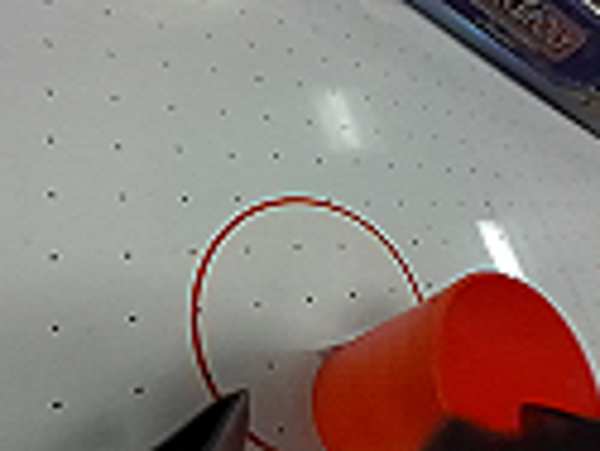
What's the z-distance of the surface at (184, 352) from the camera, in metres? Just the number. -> 0.170
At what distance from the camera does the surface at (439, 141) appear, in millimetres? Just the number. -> 301
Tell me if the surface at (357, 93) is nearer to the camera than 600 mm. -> Yes
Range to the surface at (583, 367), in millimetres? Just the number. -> 143
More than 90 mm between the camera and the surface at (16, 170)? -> Yes
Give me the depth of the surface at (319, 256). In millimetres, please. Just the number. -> 217
